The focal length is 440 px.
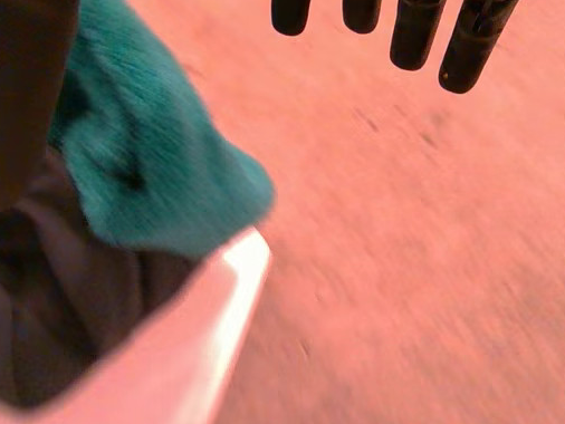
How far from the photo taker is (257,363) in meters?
0.658

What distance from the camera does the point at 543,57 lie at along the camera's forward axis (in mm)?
538

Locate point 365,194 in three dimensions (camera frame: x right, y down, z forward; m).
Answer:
(0.111, -0.024, 0.592)

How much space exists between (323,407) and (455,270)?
27.9cm

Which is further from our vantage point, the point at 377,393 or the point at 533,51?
the point at 377,393

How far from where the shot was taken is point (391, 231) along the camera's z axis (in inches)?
23.58

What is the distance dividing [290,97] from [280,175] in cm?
10.5

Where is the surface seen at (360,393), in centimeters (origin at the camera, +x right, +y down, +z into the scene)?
(11.3, 26.3, 65.3)

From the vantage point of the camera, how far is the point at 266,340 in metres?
0.649

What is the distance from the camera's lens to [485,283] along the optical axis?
0.602m

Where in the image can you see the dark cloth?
(20, 307)

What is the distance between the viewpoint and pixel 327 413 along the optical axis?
26.17 inches

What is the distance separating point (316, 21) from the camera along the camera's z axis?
1.812 ft

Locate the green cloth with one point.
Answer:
[150,165]

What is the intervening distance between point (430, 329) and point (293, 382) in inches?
8.35

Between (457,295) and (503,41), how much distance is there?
0.334m

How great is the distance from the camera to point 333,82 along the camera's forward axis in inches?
22.27
